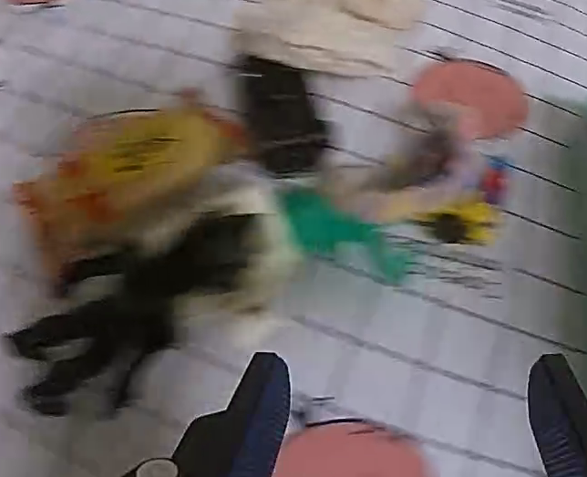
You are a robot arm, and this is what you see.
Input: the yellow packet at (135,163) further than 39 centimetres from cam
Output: No
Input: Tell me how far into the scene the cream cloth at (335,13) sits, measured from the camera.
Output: Around 25.0 centimetres
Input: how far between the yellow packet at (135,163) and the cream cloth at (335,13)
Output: Around 11.5 centimetres
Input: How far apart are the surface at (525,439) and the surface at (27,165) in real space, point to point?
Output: Around 26.0 centimetres
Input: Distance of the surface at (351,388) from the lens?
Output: Around 21.1 centimetres
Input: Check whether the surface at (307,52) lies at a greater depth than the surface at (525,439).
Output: Yes
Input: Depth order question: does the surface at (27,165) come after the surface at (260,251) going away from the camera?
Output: Yes
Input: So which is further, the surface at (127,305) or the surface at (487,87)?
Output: The surface at (487,87)
